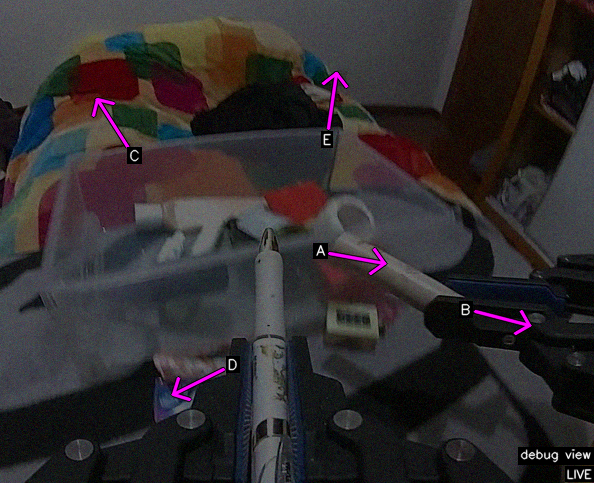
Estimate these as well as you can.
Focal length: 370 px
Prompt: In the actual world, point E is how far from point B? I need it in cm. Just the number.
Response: 214.1

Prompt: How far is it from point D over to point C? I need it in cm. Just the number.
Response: 69.4

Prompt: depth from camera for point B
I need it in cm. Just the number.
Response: 10.7

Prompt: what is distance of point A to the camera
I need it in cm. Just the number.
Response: 16.1

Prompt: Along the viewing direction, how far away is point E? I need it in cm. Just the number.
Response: 198.7

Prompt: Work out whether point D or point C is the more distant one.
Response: point C

